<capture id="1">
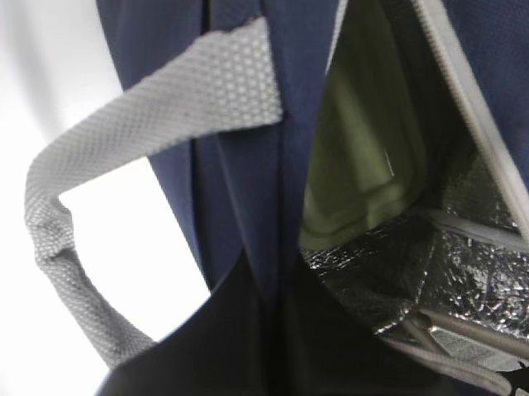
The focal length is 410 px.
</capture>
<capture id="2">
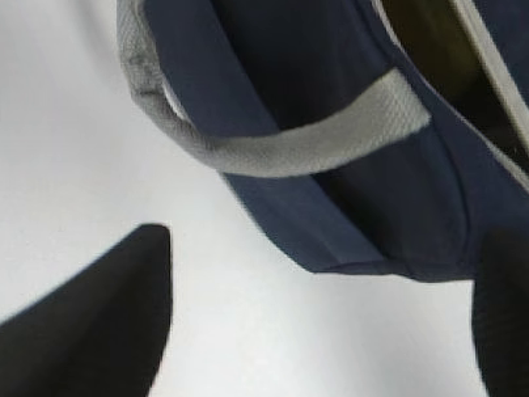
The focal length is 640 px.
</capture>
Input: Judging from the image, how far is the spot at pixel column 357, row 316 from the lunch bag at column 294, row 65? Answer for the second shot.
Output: approx. 23.4 cm
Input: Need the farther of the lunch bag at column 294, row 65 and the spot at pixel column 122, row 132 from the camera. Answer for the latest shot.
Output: the spot at pixel column 122, row 132
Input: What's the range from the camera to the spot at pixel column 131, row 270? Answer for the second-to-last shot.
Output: approx. 30.2 cm
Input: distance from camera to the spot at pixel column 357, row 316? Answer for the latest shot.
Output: approx. 41.8 cm
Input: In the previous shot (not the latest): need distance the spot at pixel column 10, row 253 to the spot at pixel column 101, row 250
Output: approx. 5.8 cm
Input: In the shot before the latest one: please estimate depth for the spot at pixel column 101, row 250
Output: approx. 29.4 cm
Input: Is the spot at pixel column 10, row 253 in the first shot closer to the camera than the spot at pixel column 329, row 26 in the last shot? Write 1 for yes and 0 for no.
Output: 0
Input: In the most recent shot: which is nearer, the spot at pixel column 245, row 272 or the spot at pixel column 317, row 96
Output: the spot at pixel column 317, row 96
